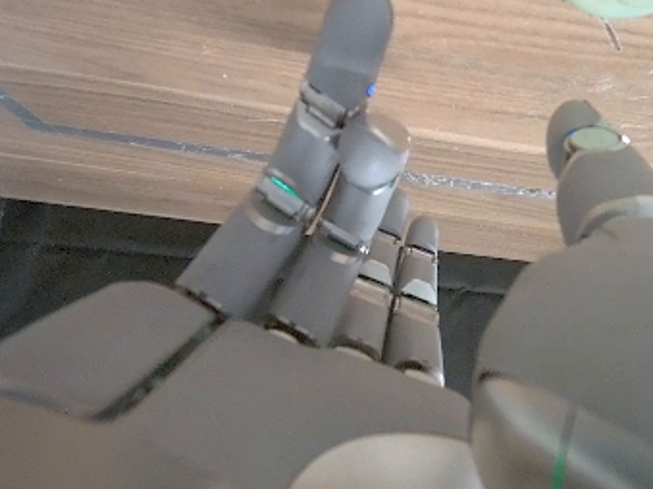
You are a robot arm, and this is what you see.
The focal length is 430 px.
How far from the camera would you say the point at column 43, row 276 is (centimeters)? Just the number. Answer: 63.0
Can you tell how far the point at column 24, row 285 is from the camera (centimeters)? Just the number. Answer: 63.0
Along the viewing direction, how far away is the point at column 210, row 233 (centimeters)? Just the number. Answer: 62.0
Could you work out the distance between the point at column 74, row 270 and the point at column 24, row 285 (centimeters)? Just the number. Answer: 6.3
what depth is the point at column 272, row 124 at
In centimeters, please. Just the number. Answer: 32.1
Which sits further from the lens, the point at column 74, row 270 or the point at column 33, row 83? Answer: point at column 74, row 270
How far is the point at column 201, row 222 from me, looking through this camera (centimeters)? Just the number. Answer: 61.5
